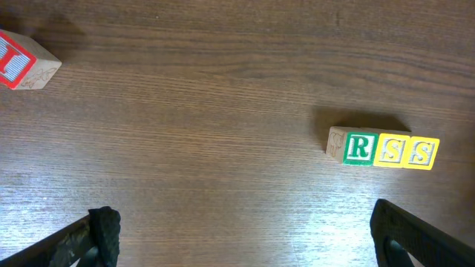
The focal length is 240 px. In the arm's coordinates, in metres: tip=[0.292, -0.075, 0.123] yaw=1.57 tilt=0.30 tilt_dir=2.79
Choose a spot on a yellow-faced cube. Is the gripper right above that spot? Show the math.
Yellow-faced cube: pixel (419, 155)
Spot straight below the gripper: (221, 145)
Gap right in the picture ≈ 0.180 m
Gap up in the picture ≈ -0.005 m
Picture right, in the arm's axes = (cos(yaw), sin(yaw)) = (cos(1.57), sin(1.57)) = (0.001, 1.000)
Picture up, in the arm's axes = (-sin(yaw), cos(yaw)) = (-1.000, 0.001)
Move = gap right * picture right + gap up * picture up = 0.180 * (0.001, 1.000) + (-0.005) * (-1.000, 0.001) = (0.005, 0.180) m
New position = tip + move = (0.292, -0.075) + (0.005, 0.180) = (0.297, 0.105) m
Length of the move = sqrt(0.005^2 + 0.180^2) = 0.180 m
Lined up (within 0.02 m)? 0.180 >= 0.02, so no
